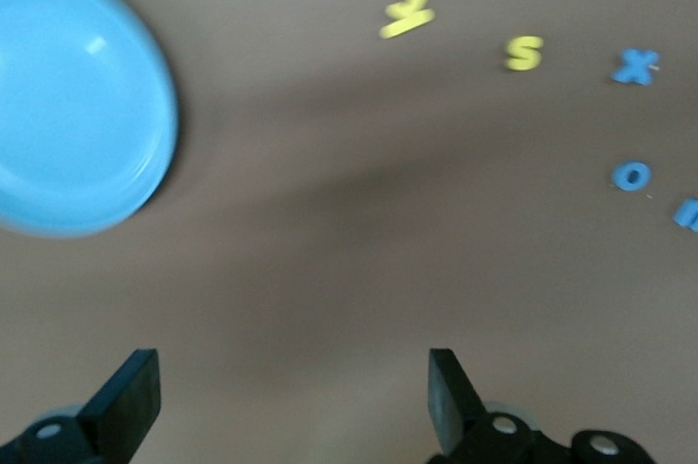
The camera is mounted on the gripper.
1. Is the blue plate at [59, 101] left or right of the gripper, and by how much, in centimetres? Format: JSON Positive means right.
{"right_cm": -19.0}
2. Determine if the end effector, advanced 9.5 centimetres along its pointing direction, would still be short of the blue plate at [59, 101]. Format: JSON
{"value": true}
